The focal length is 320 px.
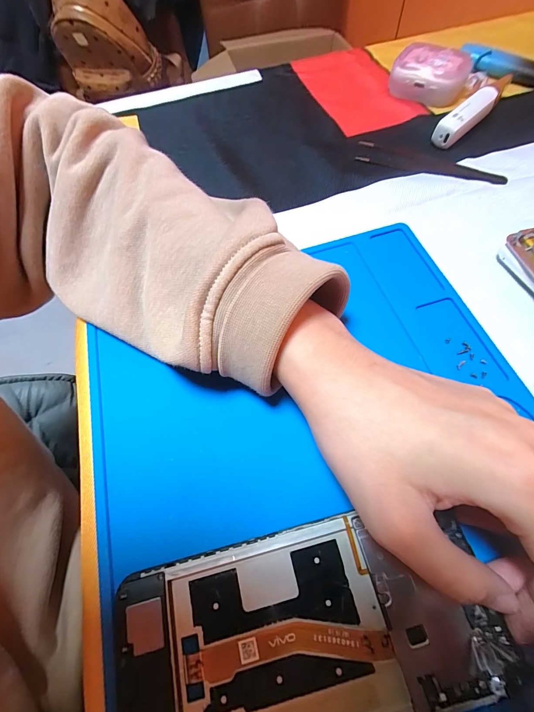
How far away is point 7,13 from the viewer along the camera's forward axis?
862mm

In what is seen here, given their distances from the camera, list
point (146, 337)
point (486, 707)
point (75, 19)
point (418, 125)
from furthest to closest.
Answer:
point (75, 19) → point (418, 125) → point (146, 337) → point (486, 707)

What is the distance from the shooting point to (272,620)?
0.428 ft

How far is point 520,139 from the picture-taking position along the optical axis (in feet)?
0.880

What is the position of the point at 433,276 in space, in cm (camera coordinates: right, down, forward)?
(10.7, -5.1, 20.6)

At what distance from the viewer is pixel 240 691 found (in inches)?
4.77

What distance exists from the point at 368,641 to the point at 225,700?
0.059m

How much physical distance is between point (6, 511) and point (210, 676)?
0.727ft

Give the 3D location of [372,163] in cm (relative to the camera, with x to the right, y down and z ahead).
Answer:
(8.8, -16.1, 26.6)

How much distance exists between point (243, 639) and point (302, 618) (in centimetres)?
2.5

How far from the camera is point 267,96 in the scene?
32.6cm

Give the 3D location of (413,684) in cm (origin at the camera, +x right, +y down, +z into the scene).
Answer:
(5.5, 12.2, 11.8)

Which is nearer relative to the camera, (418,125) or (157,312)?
(157,312)

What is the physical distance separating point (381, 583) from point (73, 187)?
25.6 cm

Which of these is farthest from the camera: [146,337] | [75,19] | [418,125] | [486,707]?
[75,19]

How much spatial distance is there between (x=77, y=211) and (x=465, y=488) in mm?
237

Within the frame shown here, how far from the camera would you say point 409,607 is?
127 millimetres

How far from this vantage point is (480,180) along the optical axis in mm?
247

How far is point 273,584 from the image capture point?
5.35 inches

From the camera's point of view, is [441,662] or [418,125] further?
[418,125]

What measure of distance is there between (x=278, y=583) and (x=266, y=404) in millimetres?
81

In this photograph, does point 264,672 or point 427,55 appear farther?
point 427,55

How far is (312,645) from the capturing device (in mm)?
126
